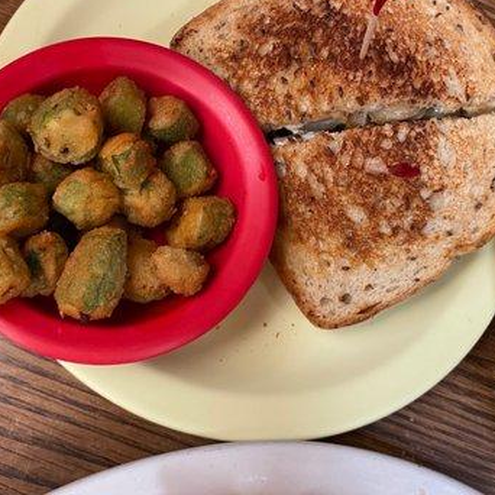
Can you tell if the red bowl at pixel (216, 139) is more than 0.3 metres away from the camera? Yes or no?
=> Yes.
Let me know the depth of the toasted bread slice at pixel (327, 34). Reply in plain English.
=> Its depth is about 0.50 metres.
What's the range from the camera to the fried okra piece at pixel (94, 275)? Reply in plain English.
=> Its depth is about 0.44 metres.
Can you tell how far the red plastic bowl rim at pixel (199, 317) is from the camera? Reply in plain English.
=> Estimated at 0.46 metres.
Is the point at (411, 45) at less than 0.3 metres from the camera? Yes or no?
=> No.
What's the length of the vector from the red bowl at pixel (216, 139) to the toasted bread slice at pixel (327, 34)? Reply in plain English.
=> It comes to 0.06 metres.
